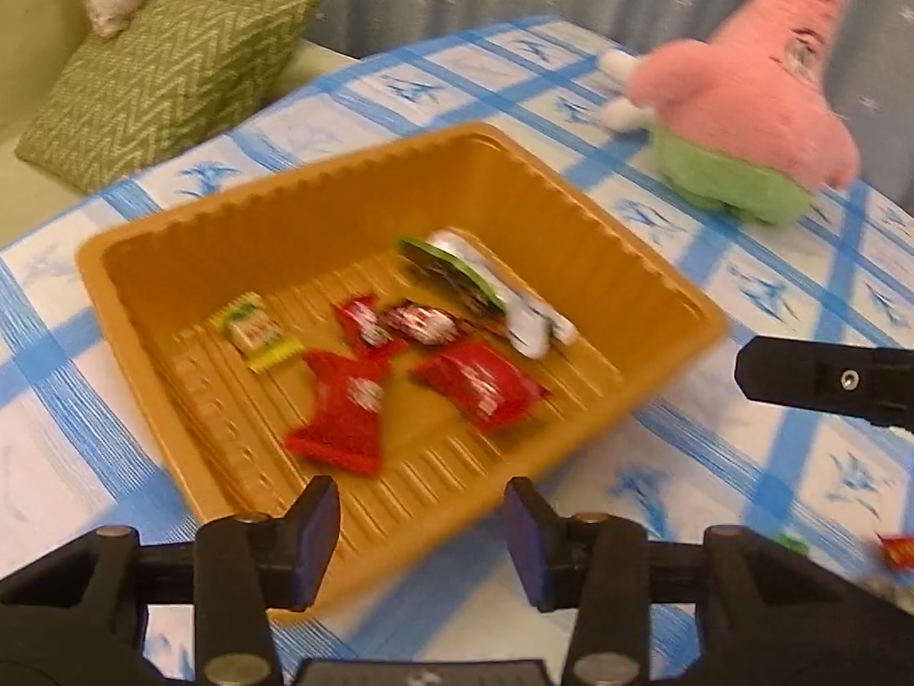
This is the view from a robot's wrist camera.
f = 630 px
The overall length of the dark red snack packet at (x=470, y=371) works out to 5.4 centimeters.
To grasp the dark red snack packet at (x=470, y=371), the gripper must open about 3.3 centimeters.
The red candy at (x=371, y=341) appears at a camera distance of 33.1 centimeters.
The dark red snack packet at (x=470, y=371) and the orange plastic tray at (x=310, y=238) sit about 12.5 centimeters from each other.
